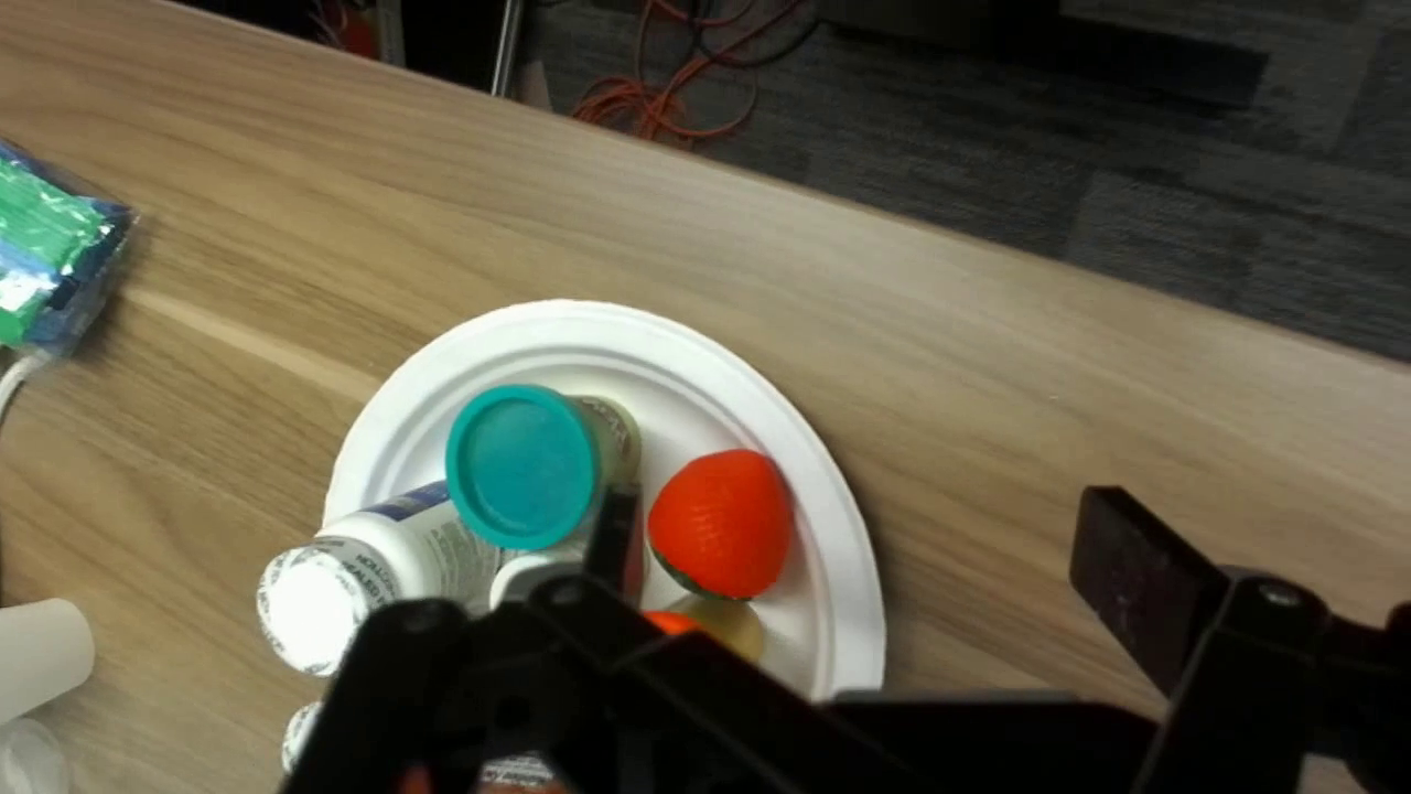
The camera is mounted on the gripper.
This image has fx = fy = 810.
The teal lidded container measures 5.0 centimetres across.
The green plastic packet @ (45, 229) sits 34.0 centimetres from the camera.
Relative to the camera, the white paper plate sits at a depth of 27.1 centimetres.
